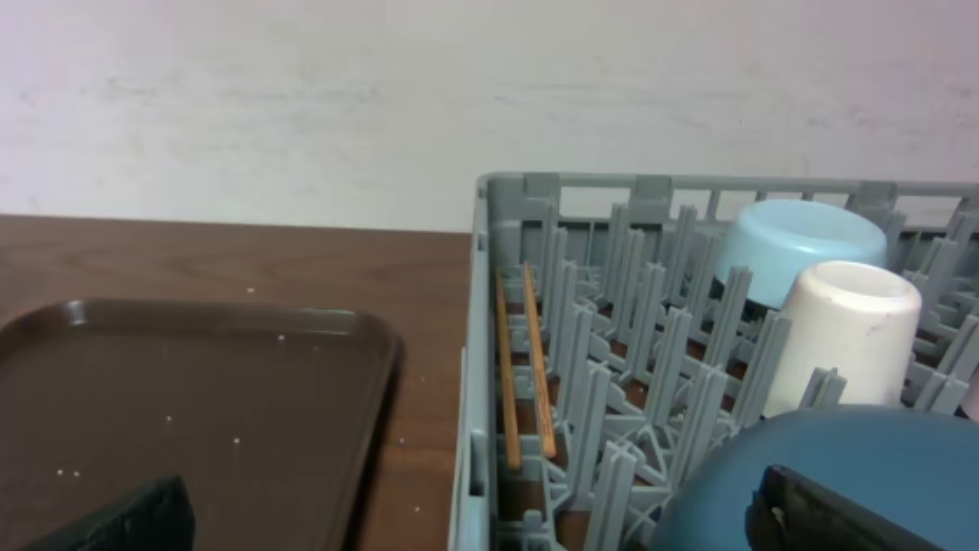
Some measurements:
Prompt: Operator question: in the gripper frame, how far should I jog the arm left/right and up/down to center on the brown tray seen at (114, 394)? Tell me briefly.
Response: Go 0.233 meters left and 0.134 meters down.

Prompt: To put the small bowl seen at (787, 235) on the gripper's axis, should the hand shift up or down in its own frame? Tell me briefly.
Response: You'd move down.

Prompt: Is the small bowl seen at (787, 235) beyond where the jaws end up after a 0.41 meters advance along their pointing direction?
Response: nope

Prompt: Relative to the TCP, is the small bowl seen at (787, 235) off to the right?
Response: yep

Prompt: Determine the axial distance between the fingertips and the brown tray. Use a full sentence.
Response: Along where the gripper points, the separation between its tips and the brown tray is 0.245 meters.

